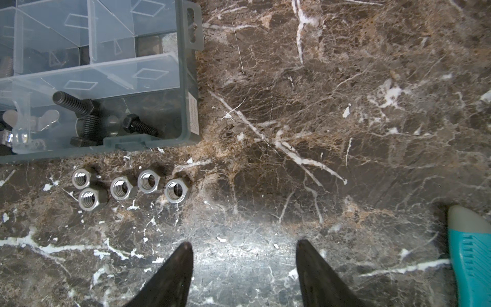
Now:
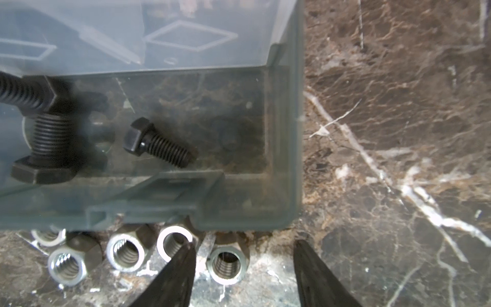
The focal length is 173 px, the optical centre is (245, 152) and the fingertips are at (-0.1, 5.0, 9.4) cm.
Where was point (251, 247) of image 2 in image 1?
[193, 186]
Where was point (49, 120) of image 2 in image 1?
[90, 117]
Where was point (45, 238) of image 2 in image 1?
[78, 184]
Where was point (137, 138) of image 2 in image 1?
[129, 121]
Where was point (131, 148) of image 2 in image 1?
[126, 126]
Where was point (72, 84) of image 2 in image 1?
[101, 103]
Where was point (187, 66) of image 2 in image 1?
[157, 89]
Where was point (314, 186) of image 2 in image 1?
[226, 146]
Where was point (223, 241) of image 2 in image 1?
[175, 179]
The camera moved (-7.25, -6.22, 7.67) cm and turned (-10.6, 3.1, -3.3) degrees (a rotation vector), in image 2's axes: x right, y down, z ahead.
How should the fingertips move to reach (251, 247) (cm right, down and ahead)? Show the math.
Match in image 1: (193, 186)
Lens distortion: small
With the camera's turn undone = (193, 186) rotated by (10.6, -3.1, 3.3) degrees = (183, 151)
Disparity in y = 151 − 247 = -96 px
Pixels from centre = 151 − 152 = -1 px
Depth = (focal length × move down − pixels from centre × move ahead) / disparity = (173 × (-6.22) − (-1) × 7.67) / (-96) = (-1076.06 − (-7.67)) / (-96) = -1068.39 / (-96) = 11.1 cm
Right of the camera ≈ 0.4 cm
Down from the camera ≈ 5.7 cm
Offset = (right, down, depth) − fingertips = (0.4, 5.7, 11.1) − (-0.1, 5.0, 9.4) = (0.5, 0.7, 1.7) cm
Is that point where the fingertips would close? maybe
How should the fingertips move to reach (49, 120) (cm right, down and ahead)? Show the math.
Match in image 1: (90, 117)
Lens distortion: small
With the camera's turn undone = (90, 117) rotated by (10.6, -3.1, 3.3) degrees = (65, 68)
Disparity in y = 68 − 120 = -52 px
Pixels from centre = 68 − 152 = -84 px
Depth = (focal length × move down − pixels from centre × move ahead) / disparity = (173 × (-6.22) − (-84) × 7.67) / (-52) = (-1076.06 − (-644.28)) / (-52) = -431.78 / (-52) = 8.3 cm
Right of the camera = (x − centre x) × depth / focal length = (49 − 245) × 8.3 / 173 = -9.4 cm
Down from the camera = (y − centre y) × depth / focal length = (120 − 152) × 8.3 / 173 = -1.5 cm
Offset = (right, down, depth) − fingertips = (-9.4, -1.5, 8.3) − (-0.1, 5.0, 9.4) = (-9.3, -6.5, -1.1) cm
Is that point where the fingertips would close? no
